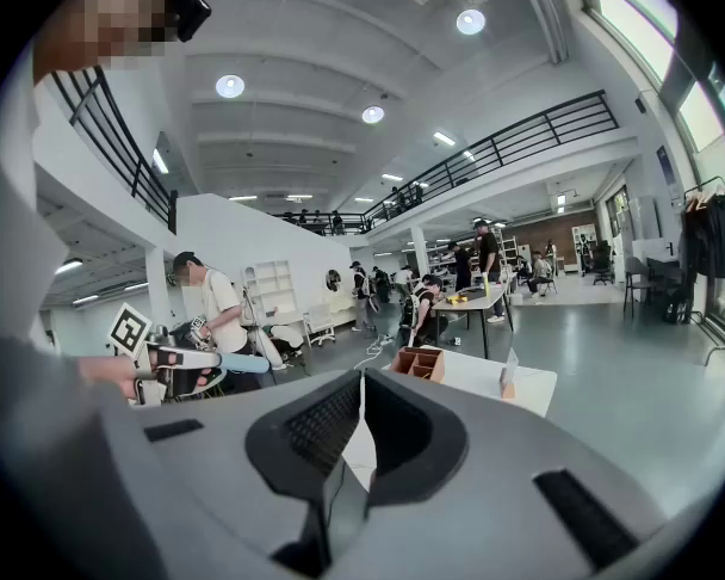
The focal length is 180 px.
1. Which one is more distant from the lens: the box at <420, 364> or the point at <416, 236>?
The point at <416, 236>
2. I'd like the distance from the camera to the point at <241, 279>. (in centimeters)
Roughly 324.7 centimeters
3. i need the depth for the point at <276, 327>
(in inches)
Roughly 114.2 inches
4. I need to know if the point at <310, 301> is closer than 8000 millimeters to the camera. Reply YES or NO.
YES
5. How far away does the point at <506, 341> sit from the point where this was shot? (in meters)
Roughly 1.981 meters
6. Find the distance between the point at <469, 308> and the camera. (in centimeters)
Roughly 154.5 centimeters
